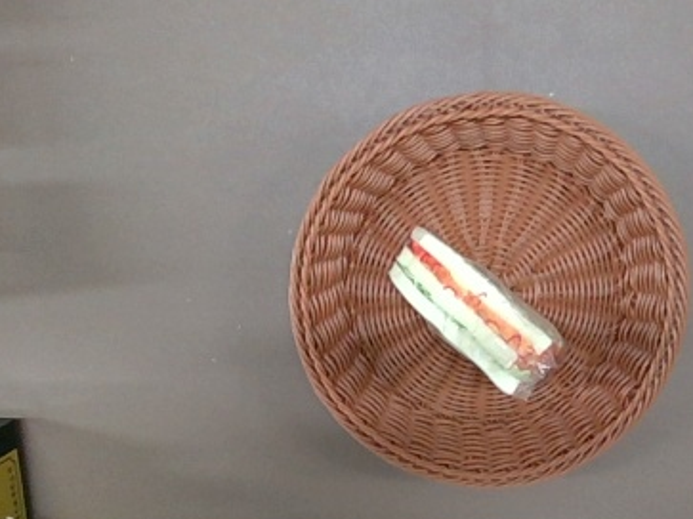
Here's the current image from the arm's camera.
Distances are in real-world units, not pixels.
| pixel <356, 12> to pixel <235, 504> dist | 414 mm. |
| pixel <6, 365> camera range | 656 mm. |
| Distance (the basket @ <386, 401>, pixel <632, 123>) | 290 mm. |
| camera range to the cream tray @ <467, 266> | Cream tray not found. |
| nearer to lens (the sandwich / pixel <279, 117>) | The sandwich. |
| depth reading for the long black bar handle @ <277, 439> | Can't see any long black bar handle. |
